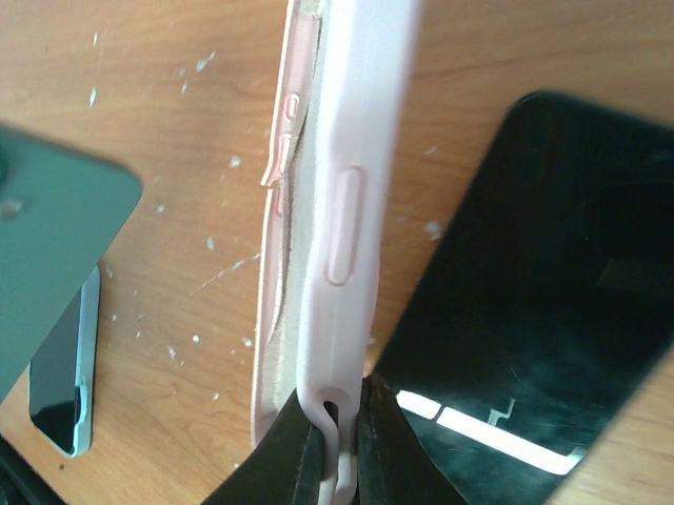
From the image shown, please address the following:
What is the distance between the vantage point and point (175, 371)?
0.803 feet

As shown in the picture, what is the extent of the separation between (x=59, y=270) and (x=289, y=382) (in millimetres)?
99

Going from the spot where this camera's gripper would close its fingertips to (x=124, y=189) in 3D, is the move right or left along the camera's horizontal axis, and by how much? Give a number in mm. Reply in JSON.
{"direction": "left", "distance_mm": 79}

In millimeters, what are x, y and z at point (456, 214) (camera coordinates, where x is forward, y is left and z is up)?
(142, -41, 13)

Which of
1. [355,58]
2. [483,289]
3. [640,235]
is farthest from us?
[483,289]

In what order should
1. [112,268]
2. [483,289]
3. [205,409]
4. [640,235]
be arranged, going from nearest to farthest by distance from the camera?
1. [640,235]
2. [483,289]
3. [205,409]
4. [112,268]

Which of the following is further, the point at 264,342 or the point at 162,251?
the point at 162,251

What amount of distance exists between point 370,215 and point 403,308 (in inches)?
3.92

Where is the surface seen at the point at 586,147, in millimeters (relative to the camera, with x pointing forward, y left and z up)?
(118, -72, 30)

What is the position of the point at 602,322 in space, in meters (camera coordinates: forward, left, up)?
(0.118, -0.077, -0.021)

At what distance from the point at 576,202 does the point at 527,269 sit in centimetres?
2.4

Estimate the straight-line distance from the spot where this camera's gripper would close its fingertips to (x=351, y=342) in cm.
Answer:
2.9

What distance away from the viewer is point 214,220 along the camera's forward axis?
21.9 centimetres

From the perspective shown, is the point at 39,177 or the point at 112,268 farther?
the point at 112,268

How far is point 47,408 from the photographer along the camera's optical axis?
31.6cm

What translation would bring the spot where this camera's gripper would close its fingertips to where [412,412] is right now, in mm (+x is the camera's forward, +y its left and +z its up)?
(59, -27, -28)

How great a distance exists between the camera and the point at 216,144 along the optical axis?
21.5cm

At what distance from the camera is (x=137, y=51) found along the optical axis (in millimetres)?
250

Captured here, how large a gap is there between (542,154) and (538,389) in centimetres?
7.3

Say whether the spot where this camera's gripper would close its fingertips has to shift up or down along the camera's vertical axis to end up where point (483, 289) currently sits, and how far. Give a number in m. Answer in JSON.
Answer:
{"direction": "up", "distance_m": 0.020}

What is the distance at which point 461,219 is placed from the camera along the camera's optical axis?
0.14 metres

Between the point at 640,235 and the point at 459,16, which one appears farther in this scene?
the point at 459,16

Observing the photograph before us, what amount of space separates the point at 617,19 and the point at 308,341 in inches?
5.11

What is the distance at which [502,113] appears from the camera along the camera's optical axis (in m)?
0.14

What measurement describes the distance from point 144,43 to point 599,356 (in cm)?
27.8

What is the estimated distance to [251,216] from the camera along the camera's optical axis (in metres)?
0.20

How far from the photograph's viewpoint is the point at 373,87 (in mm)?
64
